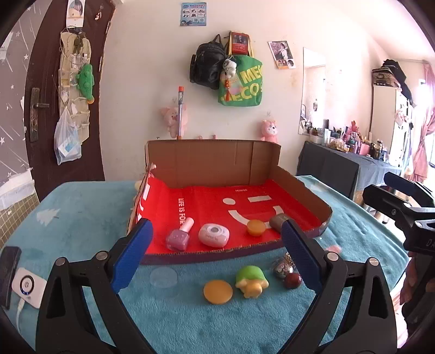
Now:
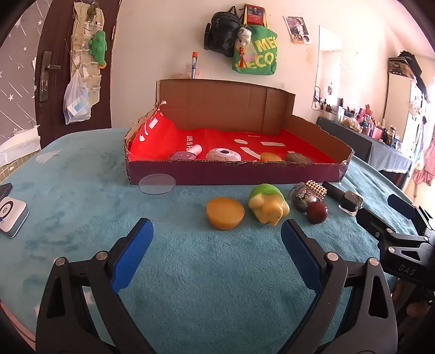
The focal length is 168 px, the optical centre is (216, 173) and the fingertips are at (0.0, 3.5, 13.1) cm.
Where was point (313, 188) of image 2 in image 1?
[290, 262]
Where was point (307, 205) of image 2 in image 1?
[285, 276]
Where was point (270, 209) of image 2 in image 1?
[252, 290]
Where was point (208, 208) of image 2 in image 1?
[204, 292]
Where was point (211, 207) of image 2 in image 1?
[207, 291]
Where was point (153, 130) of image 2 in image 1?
[147, 201]
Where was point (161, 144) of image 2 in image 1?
[156, 218]
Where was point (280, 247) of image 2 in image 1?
[260, 313]
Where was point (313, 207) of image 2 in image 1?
[289, 278]
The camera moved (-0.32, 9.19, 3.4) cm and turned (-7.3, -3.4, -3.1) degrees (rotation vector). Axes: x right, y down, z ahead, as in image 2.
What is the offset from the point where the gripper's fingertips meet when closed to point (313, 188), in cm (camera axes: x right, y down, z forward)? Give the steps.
Match in image 1: (290, 262)
Lens distortion: too large to triangulate
Depth by eye ~ 19.6 cm
Right of the camera ~ 13.0 cm
Down from the camera ~ 2.0 cm
Offset = (right, down, depth) - fingertips = (13.0, 2.0, 19.6) - (0.0, 3.5, 13.1) = (13.0, -1.5, 6.5) cm
Is that point where the fingertips would close? no
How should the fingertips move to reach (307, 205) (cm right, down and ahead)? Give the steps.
Match in image 1: (285, 276)
Lens distortion: too large to triangulate
Depth by eye ~ 17.5 cm
Right of the camera ~ 10.9 cm
Down from the camera ~ 3.8 cm
Offset = (right, down, depth) - fingertips = (10.9, 3.8, 17.5) - (0.0, 3.5, 13.1) = (10.9, 0.3, 4.4) cm
Is that point where the fingertips would close? no
